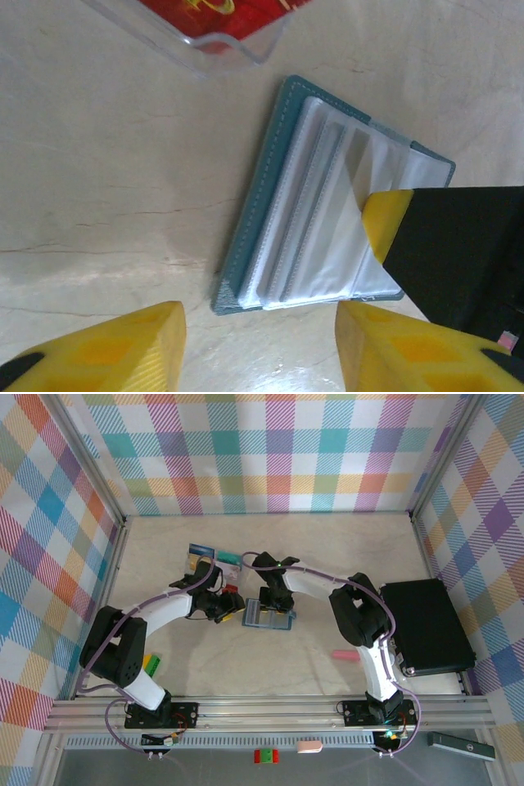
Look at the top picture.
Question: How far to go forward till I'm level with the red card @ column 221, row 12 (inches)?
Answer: about 1.2 inches

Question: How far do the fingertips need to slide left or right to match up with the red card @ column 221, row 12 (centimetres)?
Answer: 1.0 centimetres to the left

